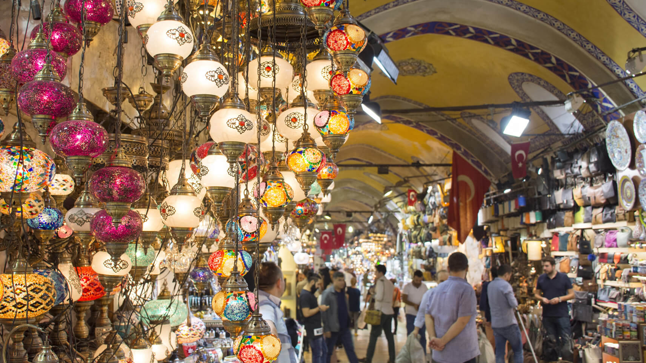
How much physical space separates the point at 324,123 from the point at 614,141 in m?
5.64

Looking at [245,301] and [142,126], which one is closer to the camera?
[245,301]

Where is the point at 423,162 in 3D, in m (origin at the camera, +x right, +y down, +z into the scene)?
(2.56, -0.48, 13.78)

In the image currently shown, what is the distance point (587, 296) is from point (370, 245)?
19.5 meters

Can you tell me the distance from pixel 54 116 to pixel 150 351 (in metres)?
1.06

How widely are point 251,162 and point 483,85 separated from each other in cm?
718

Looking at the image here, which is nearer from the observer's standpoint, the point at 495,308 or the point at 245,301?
the point at 245,301

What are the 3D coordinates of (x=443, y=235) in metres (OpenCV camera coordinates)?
(2.96, 1.34, 13.23)

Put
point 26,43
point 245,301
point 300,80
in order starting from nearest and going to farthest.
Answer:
point 245,301 → point 26,43 → point 300,80

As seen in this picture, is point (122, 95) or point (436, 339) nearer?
point (122, 95)

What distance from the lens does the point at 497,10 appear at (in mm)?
6236

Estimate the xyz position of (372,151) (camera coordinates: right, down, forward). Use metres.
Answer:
(1.42, -0.85, 15.37)

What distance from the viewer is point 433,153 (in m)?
12.7

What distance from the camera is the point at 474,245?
12274 mm

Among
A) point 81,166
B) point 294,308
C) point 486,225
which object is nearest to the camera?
point 81,166

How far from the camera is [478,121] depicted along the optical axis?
31.3ft

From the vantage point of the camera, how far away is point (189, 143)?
2.14 m

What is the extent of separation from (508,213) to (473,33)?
4.20m

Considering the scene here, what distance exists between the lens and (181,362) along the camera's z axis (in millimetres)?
2638

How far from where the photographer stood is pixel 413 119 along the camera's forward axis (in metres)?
10.3

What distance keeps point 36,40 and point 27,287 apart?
579 millimetres

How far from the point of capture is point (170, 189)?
5.59 feet

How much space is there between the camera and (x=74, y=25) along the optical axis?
1.50 meters
